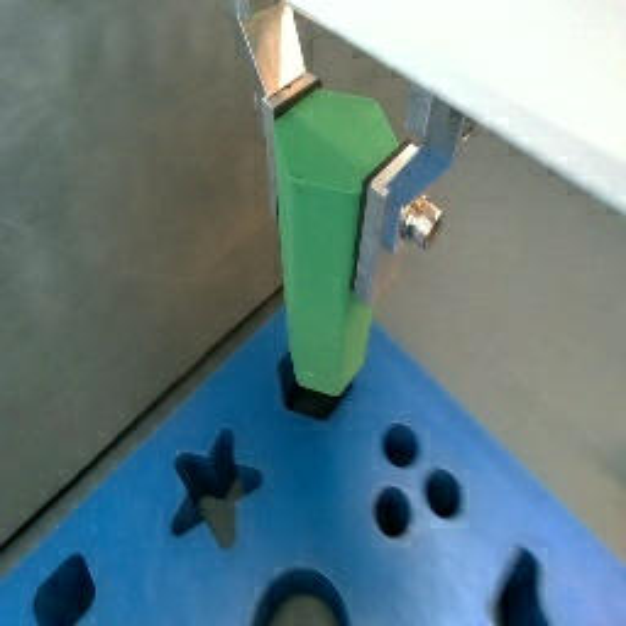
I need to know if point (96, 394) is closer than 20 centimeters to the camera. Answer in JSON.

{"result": false}

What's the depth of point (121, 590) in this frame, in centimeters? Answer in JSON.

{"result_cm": 17}

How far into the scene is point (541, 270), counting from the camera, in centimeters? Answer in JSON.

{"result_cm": 32}

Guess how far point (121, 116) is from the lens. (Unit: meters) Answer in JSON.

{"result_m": 0.24}

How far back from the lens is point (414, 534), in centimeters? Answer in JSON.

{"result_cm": 17}

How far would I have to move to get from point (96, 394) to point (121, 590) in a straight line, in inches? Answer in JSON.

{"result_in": 4}

